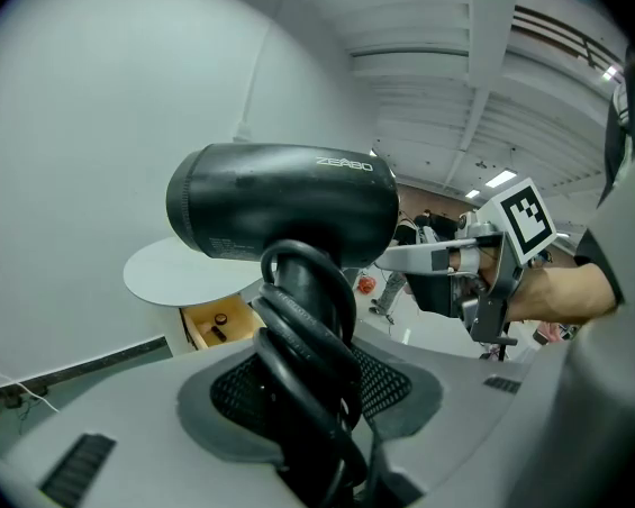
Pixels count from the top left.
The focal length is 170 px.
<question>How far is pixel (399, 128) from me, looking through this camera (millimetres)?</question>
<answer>2201 mm.</answer>
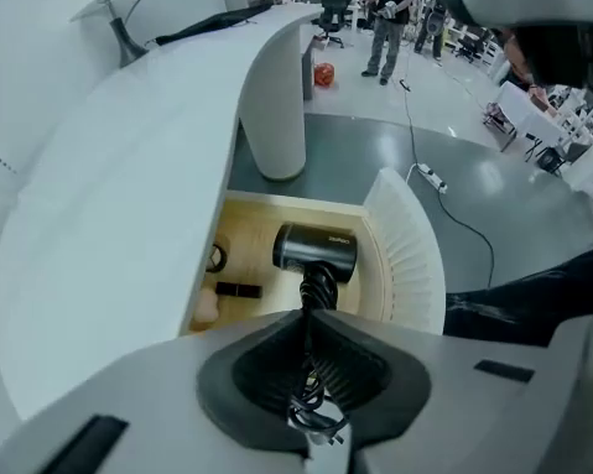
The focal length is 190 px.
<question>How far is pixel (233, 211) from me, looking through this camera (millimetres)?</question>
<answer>286 mm.</answer>
